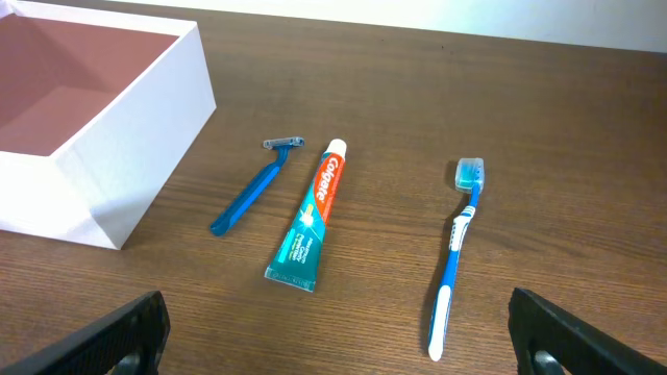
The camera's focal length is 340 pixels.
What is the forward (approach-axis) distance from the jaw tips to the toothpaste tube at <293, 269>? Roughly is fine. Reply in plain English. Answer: The toothpaste tube at <293, 269>: 12 cm.
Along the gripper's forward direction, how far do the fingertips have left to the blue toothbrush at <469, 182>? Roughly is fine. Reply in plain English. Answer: 20 cm from the fingertips.
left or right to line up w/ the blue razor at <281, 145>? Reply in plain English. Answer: Left, no doubt.
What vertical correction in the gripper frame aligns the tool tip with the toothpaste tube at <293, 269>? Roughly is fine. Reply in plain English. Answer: Move the gripper 8 cm down.
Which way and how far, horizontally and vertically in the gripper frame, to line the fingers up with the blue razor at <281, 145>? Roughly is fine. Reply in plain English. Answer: The in-plane displacement from the gripper axis to the blue razor at <281, 145> amounts to 5 cm to the left and 3 cm down.
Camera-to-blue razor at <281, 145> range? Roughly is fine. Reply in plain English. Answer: Depth: 33 cm.
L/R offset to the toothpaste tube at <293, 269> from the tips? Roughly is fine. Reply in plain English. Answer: About 3 cm to the left, I think.
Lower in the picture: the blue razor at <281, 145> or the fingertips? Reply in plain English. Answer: In the picture, the fingertips appear lower than the blue razor at <281, 145>.
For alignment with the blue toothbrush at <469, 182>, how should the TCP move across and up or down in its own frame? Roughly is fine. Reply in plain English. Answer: Move 12 cm to the right and 5 cm down.
